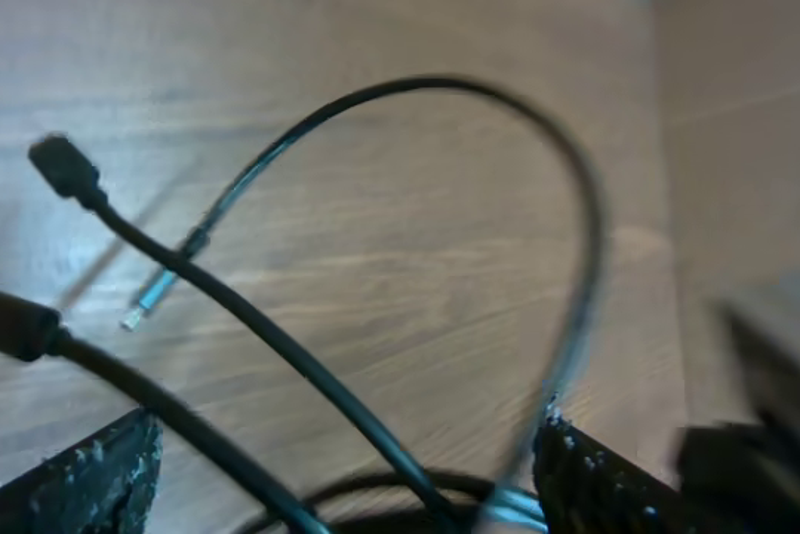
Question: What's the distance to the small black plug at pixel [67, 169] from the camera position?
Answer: around 272 millimetres

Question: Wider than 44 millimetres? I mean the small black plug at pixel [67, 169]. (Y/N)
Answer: N

